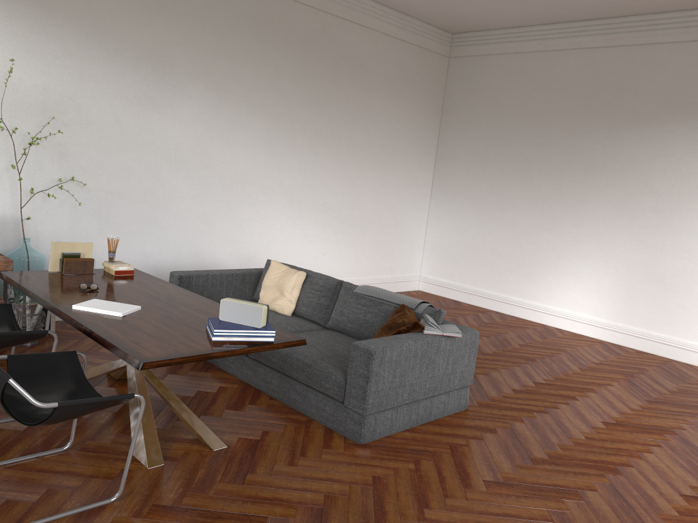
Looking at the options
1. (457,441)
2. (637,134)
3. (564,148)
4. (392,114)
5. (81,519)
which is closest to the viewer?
(81,519)

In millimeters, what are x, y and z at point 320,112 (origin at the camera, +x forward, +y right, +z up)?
(7707, -369, 2068)

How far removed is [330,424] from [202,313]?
3.78 ft

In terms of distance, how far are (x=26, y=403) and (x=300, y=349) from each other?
1984 millimetres

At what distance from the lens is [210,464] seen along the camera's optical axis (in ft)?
11.3

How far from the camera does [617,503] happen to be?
354cm

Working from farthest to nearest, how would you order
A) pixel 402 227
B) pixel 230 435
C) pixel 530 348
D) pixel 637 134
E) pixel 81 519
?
pixel 402 227 > pixel 637 134 > pixel 530 348 > pixel 230 435 > pixel 81 519

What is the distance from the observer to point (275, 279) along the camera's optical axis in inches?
224

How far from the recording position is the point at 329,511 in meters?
3.12

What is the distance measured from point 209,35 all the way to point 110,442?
4.56 m

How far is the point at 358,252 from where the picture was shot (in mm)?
8712

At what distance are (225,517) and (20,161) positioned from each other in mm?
4039

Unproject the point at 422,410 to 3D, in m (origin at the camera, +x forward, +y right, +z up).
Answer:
(4.35, 0.53, -0.98)

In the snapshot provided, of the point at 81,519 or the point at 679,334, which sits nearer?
the point at 81,519

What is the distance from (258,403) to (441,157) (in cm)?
612

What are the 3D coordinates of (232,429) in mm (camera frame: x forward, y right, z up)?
(3944, -758, -1010)

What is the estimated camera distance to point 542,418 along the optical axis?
4.77 metres

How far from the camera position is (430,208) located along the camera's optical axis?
9.63 metres

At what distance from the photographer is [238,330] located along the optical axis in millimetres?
3326

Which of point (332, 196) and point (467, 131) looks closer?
point (332, 196)

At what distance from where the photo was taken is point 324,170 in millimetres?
7954

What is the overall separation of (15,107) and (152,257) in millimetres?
1925
